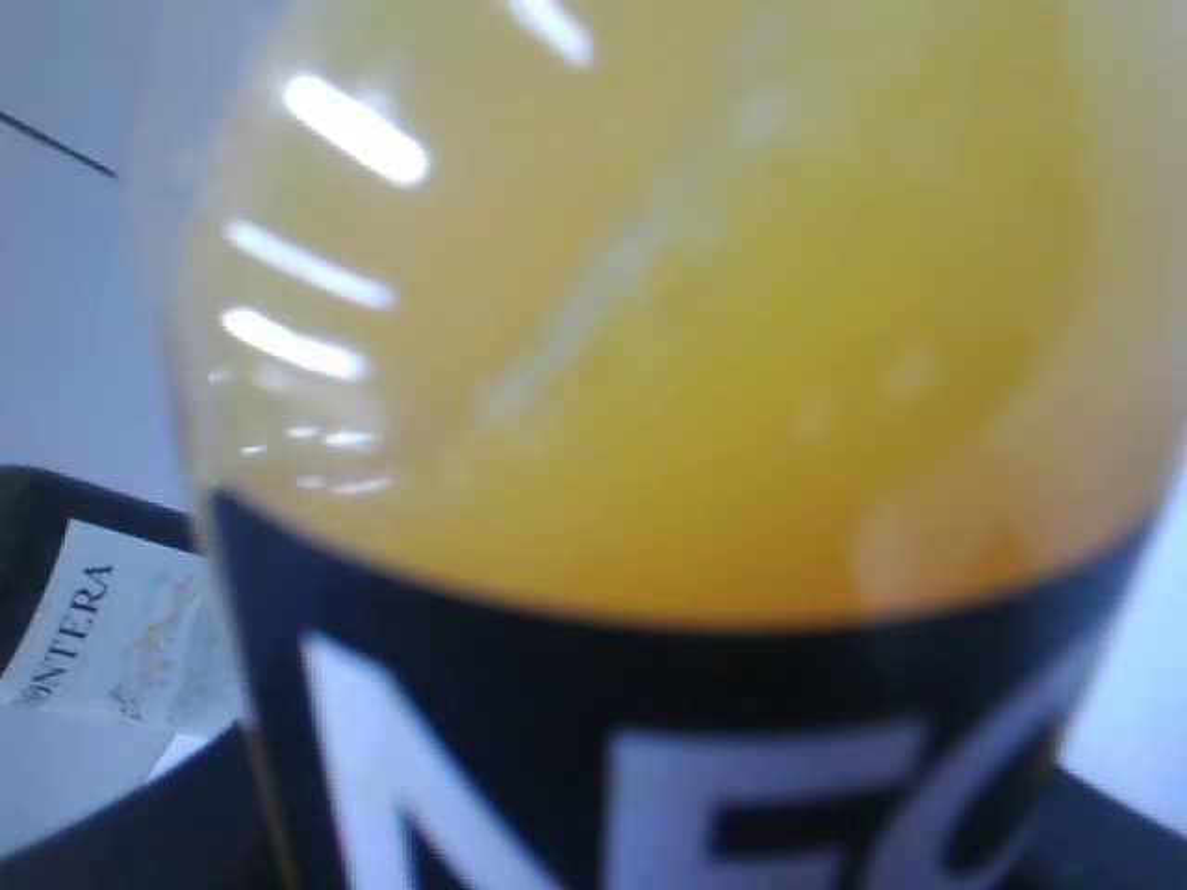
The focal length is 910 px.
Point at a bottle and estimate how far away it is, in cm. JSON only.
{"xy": [114, 635], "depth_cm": 22.6}
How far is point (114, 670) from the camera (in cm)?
22.9
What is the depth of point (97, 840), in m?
0.07
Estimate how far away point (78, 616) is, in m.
0.22
